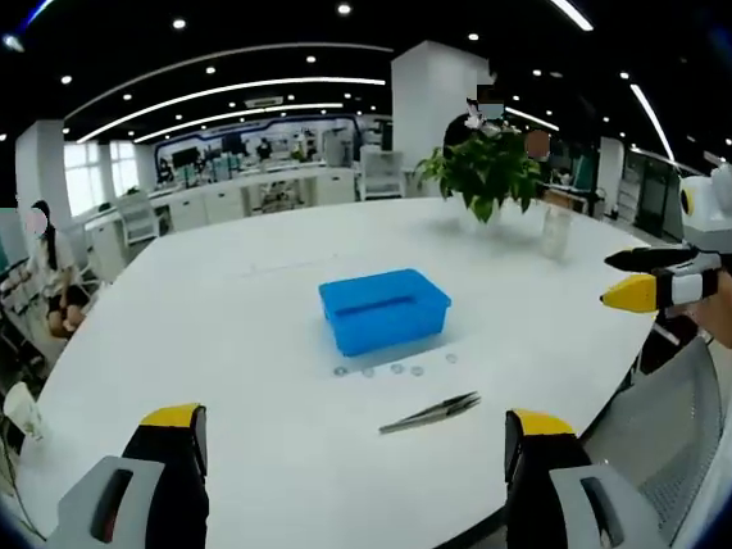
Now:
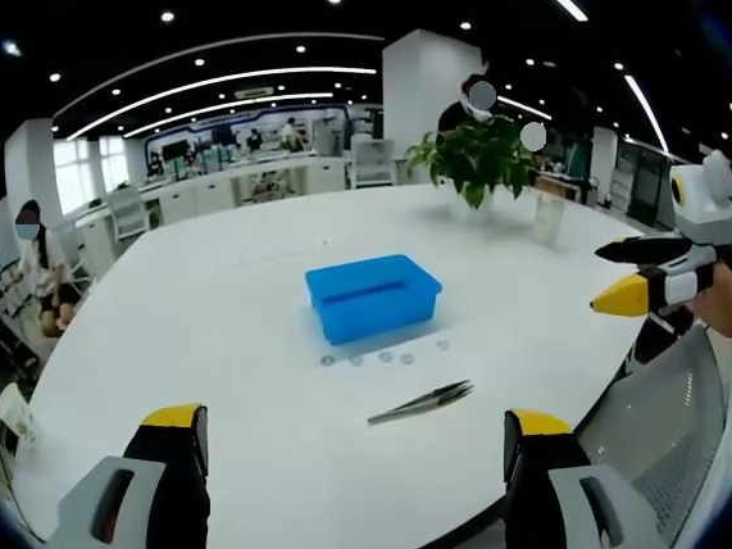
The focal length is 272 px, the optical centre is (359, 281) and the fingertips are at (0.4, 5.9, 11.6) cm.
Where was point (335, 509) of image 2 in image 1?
[342, 516]
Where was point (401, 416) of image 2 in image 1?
[411, 426]
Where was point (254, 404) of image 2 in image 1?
[264, 412]
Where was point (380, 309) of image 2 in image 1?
[391, 322]
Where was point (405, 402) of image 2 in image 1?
[415, 412]
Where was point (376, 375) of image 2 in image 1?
[387, 386]
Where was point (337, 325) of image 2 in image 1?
[350, 337]
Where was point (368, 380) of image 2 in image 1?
[379, 391]
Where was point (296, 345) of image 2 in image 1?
[307, 356]
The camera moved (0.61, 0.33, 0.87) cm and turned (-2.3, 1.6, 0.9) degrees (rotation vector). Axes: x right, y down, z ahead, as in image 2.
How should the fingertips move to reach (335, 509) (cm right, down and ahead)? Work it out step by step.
Same point in image 1: (342, 516)
Lens distortion: too large to triangulate
Estimated depth ≈ 16.1 cm
Right of the camera ≈ -2.0 cm
Down from the camera ≈ 18.5 cm
From the fingertips = (right, down, depth) - fingertips = (-2.0, 18.5, 16.1) - (0.4, 5.9, 11.6) = (-2.4, 12.6, 4.5) cm
If I closed now, would that point be between the fingertips? no
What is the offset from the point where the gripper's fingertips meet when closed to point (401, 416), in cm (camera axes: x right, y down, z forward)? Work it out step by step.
Same point in image 1: (411, 426)
Lens distortion: too large to triangulate
Estimated depth ≈ 24.4 cm
Right of the camera ≈ 4.2 cm
Down from the camera ≈ 13.5 cm
From the fingertips = (right, down, depth) - fingertips = (4.2, 13.5, 24.4) - (0.4, 5.9, 11.6) = (3.8, 7.6, 12.8) cm
If I closed now, would that point be between the fingertips? no
